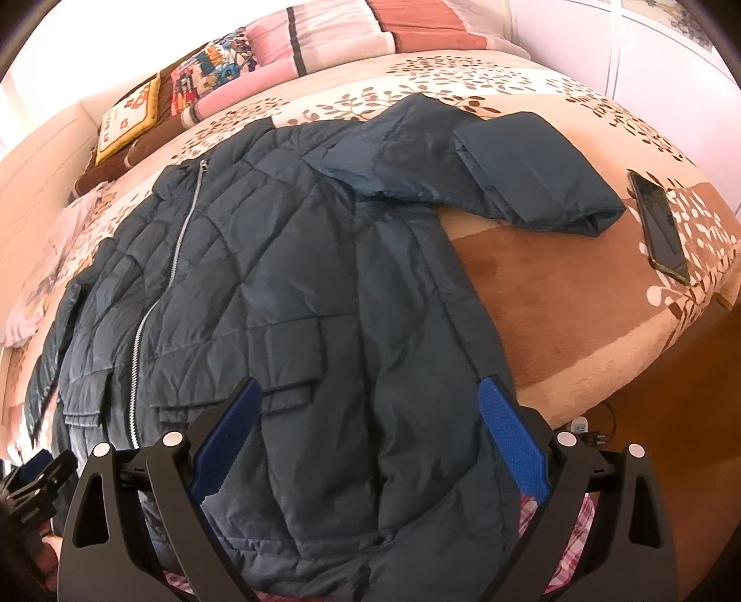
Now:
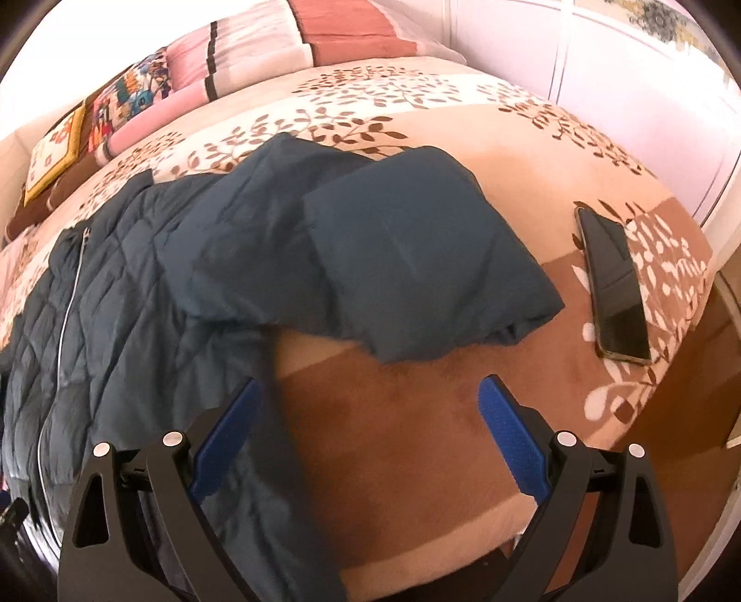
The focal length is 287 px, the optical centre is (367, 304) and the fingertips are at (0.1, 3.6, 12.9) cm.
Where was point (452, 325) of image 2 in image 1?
[564, 205]
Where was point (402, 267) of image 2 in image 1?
[531, 175]
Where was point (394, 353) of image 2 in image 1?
[531, 218]
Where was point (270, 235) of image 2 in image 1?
[430, 152]
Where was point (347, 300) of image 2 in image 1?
[494, 193]
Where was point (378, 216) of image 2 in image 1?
[510, 146]
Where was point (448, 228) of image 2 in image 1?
[554, 157]
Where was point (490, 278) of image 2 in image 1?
[581, 185]
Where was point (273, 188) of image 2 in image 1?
[425, 124]
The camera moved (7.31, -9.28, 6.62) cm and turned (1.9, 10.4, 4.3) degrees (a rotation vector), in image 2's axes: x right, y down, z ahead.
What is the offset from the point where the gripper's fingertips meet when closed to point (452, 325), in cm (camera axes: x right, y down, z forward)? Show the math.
Match in image 1: (564, 205)
Lens distortion: too large to triangulate
Estimated depth: about 13.9 cm
Right of the camera = (x - centre x) * depth / focal length = (452 - 367) * 13.9 / 287 = 4.1 cm
Down from the camera = (y - centre y) * depth / focal length = (325 - 304) * 13.9 / 287 = 1.0 cm
From the fingertips = (right, down, depth) - fingertips = (4.1, 1.0, 13.9) - (0.1, 3.6, 12.9) = (4.0, -2.6, 1.0) cm
Would the fingertips close on that exact spot? no
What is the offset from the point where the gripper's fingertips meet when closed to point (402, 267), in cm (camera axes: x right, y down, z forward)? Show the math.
Match in image 1: (531, 175)
Lens distortion: too large to triangulate
Estimated depth: about 15.7 cm
Right of the camera = (x - centre x) * depth / focal length = (402 - 367) * 15.7 / 287 = 1.9 cm
Down from the camera = (y - centre y) * depth / focal length = (267 - 304) * 15.7 / 287 = -2.0 cm
From the fingertips = (right, down, depth) - fingertips = (1.9, -2.0, 15.7) - (0.1, 3.6, 12.9) = (1.8, -5.6, 2.8) cm
Would the fingertips close on that exact spot? no
